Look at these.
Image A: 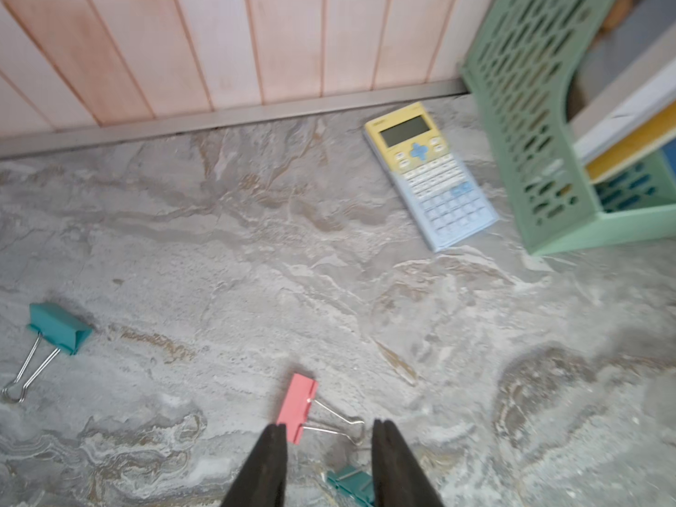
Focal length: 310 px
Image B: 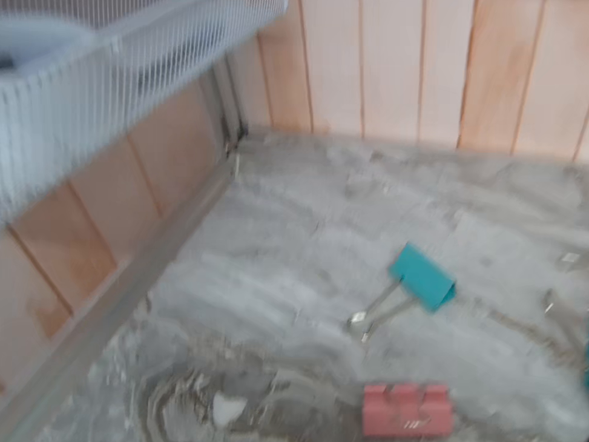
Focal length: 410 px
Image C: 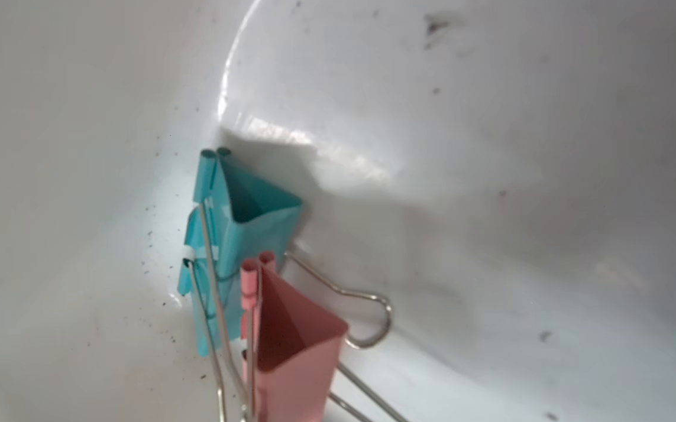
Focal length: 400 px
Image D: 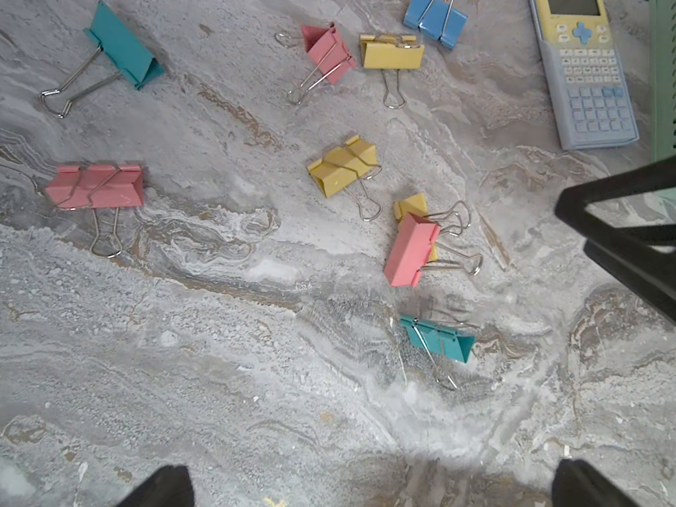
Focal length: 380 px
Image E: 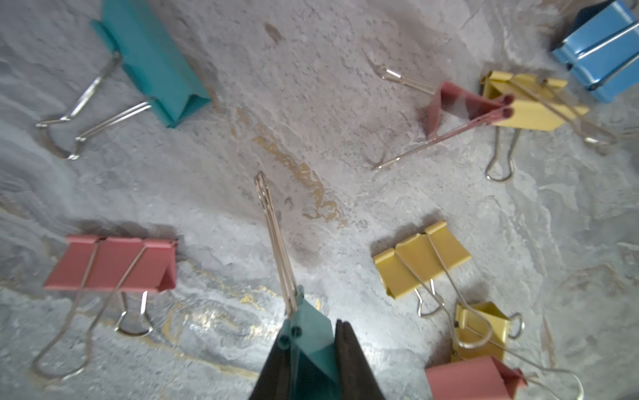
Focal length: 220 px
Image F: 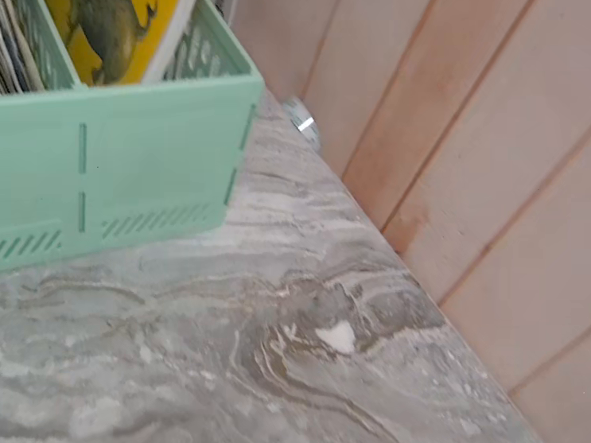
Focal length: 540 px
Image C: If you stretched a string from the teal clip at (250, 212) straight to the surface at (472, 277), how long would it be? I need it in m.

0.050 metres

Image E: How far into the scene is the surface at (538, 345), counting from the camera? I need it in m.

0.174 metres

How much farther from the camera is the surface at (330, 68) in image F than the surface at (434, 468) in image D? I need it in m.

0.154 metres

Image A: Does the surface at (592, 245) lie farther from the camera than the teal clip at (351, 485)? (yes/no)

yes

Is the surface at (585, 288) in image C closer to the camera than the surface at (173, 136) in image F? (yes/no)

yes

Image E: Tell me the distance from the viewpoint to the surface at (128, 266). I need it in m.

0.114 metres

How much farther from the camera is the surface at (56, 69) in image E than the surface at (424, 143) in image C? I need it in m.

0.028 metres

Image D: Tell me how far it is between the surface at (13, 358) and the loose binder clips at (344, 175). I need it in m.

0.240 metres

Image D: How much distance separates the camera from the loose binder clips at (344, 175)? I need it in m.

0.293 metres

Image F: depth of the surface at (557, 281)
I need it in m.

0.326 metres

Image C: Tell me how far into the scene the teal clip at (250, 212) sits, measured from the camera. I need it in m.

0.088 metres

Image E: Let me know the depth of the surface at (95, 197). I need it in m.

0.120 metres

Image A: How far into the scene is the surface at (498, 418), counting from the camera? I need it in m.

0.290 metres

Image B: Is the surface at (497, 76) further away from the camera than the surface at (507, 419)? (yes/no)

yes

